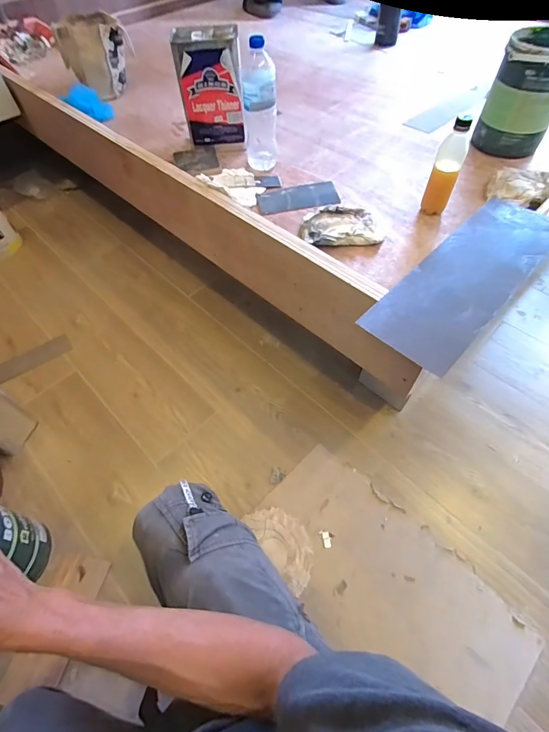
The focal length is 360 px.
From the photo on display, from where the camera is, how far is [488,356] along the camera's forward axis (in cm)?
104.8

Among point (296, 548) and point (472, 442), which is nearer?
point (296, 548)

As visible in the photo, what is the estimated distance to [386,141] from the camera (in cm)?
101.1

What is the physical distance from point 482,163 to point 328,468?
0.87m

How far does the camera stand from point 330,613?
2.351 ft

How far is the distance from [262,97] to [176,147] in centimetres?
35.2

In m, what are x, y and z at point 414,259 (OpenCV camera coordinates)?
(0.289, -0.220, 0.744)

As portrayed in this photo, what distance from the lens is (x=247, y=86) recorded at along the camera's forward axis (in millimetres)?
803

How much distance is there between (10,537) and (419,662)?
2.627 ft

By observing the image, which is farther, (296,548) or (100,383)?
(100,383)

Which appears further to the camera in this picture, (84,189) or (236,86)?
(84,189)

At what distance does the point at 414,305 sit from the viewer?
0.61 meters

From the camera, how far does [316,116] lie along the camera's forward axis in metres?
1.09

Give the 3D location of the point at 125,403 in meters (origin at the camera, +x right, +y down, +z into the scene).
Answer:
(-0.406, 0.101, 0.986)

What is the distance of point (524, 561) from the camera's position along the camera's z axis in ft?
2.50

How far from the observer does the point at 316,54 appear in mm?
1441

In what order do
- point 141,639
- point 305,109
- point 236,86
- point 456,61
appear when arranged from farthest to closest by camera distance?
point 456,61 → point 305,109 → point 236,86 → point 141,639

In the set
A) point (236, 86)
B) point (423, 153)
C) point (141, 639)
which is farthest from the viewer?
point (423, 153)

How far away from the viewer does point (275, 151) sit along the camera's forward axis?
94.8 cm

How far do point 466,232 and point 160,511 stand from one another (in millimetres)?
758

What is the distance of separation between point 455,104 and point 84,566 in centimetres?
161.0

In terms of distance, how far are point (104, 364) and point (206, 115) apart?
73.6cm

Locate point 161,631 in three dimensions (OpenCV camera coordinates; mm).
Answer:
(-103, 242, 328)
